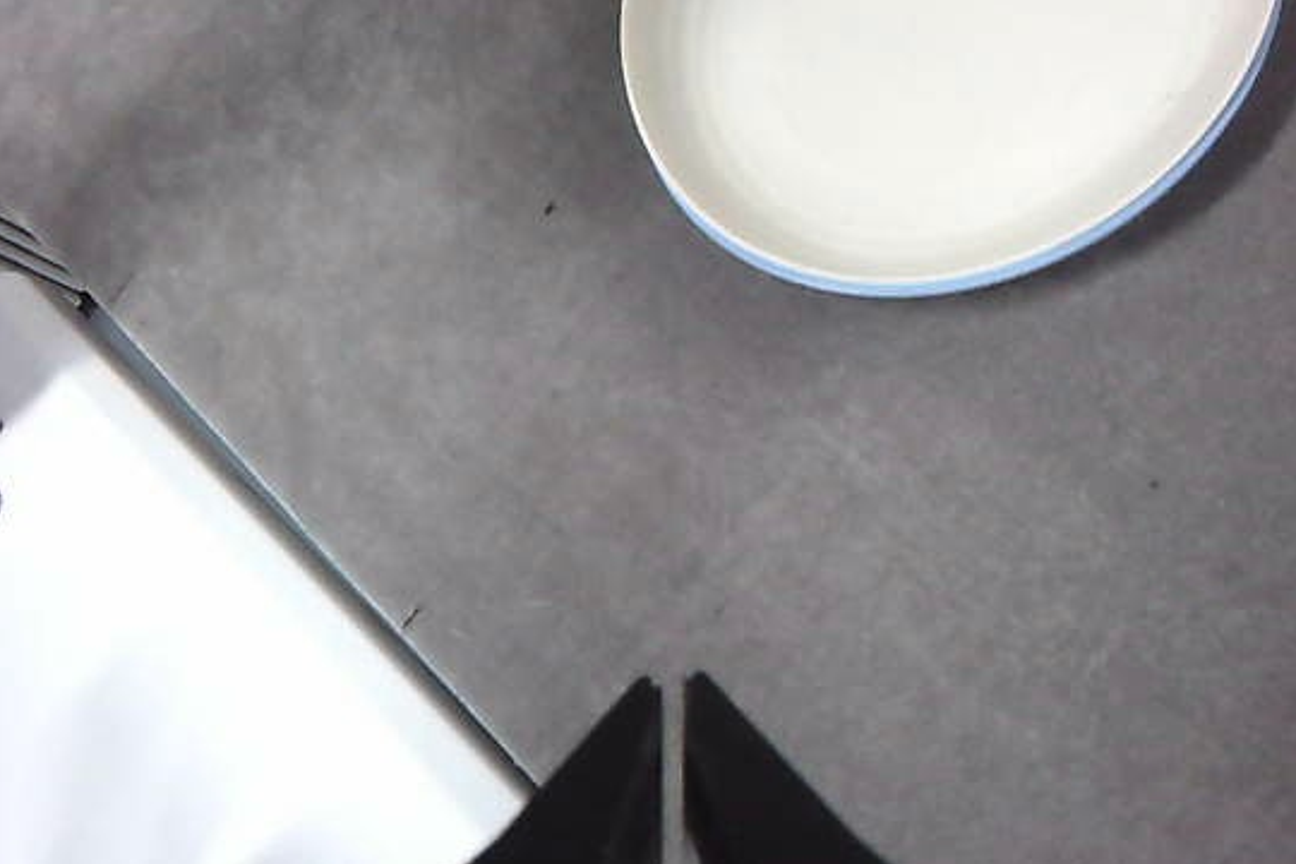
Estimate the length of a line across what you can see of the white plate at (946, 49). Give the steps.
Real span ≈ 19.2 cm
Edge pixels: (625, 88), (1251, 88)
Apparent span = 1251 − 625 = 626 px
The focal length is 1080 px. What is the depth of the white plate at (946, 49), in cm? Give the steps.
Distance from the camera = focal length × real span ÷ apparent span = 1080 × 19.2 ÷ 626 = 33.1 cm
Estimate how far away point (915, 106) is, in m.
0.35
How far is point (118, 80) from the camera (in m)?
0.51
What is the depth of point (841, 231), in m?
0.35
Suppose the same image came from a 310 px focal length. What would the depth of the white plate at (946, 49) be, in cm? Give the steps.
Distance from the camera = focal length × real span ÷ apparent span = 310 × 19.2 ÷ 626 = 9.5 cm
